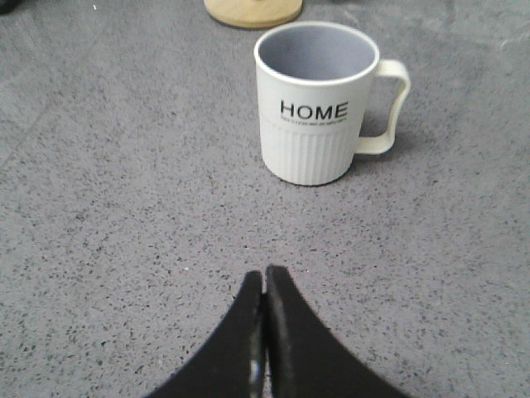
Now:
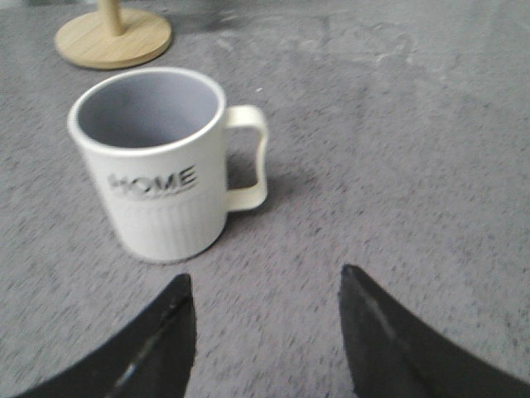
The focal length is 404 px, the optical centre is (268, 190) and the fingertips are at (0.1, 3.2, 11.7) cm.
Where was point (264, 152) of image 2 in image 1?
[401, 103]
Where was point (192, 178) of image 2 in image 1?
[344, 113]
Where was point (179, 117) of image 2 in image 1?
[327, 67]
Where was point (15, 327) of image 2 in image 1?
[186, 209]
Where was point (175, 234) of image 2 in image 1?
[316, 161]
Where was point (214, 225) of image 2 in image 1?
[346, 162]
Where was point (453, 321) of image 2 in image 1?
out of view
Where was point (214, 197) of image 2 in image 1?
[353, 135]
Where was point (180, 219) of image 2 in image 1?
[325, 148]
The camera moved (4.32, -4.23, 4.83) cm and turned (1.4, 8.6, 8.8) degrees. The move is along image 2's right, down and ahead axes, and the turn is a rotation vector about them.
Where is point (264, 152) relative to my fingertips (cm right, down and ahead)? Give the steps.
Match in image 1: (401, 103)
Lens distortion: small
With the camera's turn undone = (401, 103) rotated by (-1.4, -8.6, -8.8) degrees = (323, 102)
Parallax in x = 323 - 264 = 59 px
Pixels from centre = 323 - 268 = 55 px
Depth = (focal length * move right - pixels from centre * move ahead) / parallax = (404 * 4.32 - 55 * 4.83) / 59 = (1745.28 - 265.65) / 59 = 1479.63 / 59 = 25.1 cm
Right of the camera = (x - centre x) * depth / focal length = (264 - 268) * 25.1 / 404 = -0.2 cm
Down from the camera = (y - centre y) * depth / focal length = (152 - 190) * 25.1 / 404 = -2.4 cm
Offset = (right, down, depth) - fingertips = (-0.2, -2.4, 25.1) - (0.1, 3.2, 11.7) = (-0.3, -5.6, 13.4) cm
Between the fingers? no
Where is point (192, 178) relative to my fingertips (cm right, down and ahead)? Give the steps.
Match in image 1: (344, 113)
Lens distortion: small
With the camera's turn undone = (344, 113) rotated by (-1.4, -8.6, -8.8) degrees = (271, 118)
Parallax in x = 271 - 192 = 79 px
Pixels from centre = 271 - 268 = 3 px
Depth = (focal length * move right - pixels from centre * move ahead) / parallax = (404 * 4.32 - 3 * 4.83) / 79 = (1745.28 - 14.49) / 79 = 1730.79 / 79 = 21.9 cm
Right of the camera = (x - centre x) * depth / focal length = (192 - 268) * 21.9 / 404 = -4.1 cm
Down from the camera = (y - centre y) * depth / focal length = (178 - 190) * 21.9 / 404 = -0.7 cm
Offset = (right, down, depth) - fingertips = (-4.1, -0.7, 21.9) - (0.1, 3.2, 11.7) = (-4.2, -3.9, 10.2) cm
Between the fingers? no
